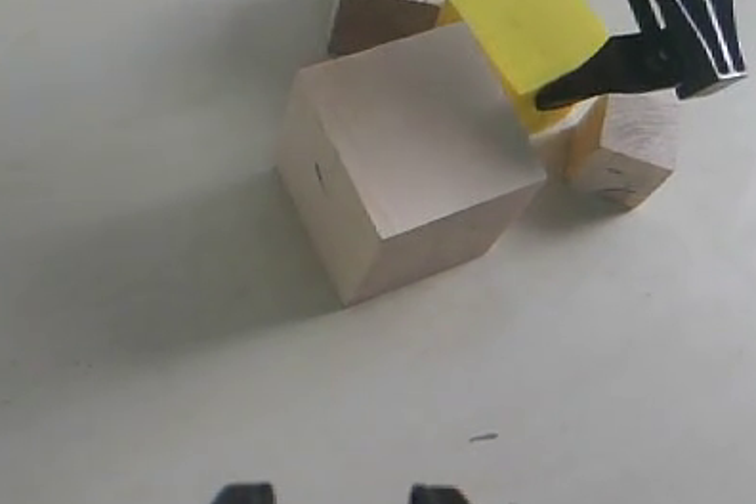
**Someone faces the lens and wants the yellow cube at (533, 23). Starting from the large cube at (407, 161), which way should they reach, their right or left?**
left

**From the camera's view, which side of the yellow cube at (533, 23) should you push, left or right, to slide it away from the large cube at (407, 161)?**
left

